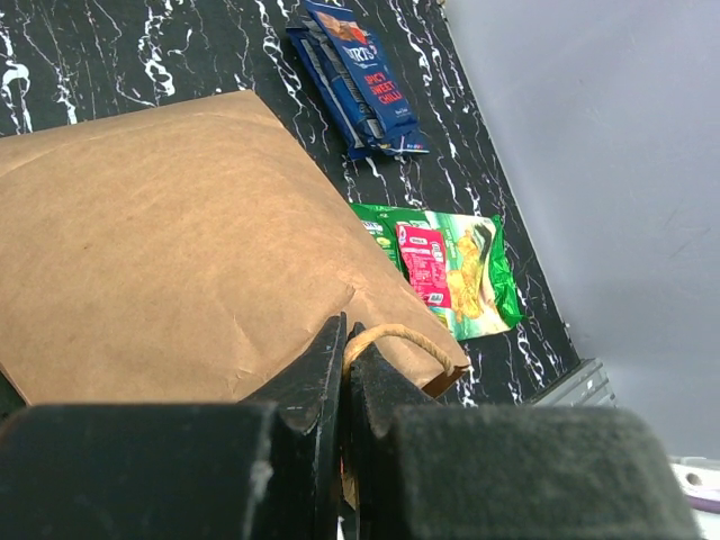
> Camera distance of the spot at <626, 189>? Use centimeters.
66.5 centimeters
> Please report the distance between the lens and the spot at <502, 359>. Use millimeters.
648 millimeters
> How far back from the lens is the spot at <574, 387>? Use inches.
28.5 inches
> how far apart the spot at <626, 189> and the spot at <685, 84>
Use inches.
6.0 inches
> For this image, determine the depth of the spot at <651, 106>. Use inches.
24.2 inches
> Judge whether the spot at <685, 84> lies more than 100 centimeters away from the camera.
no
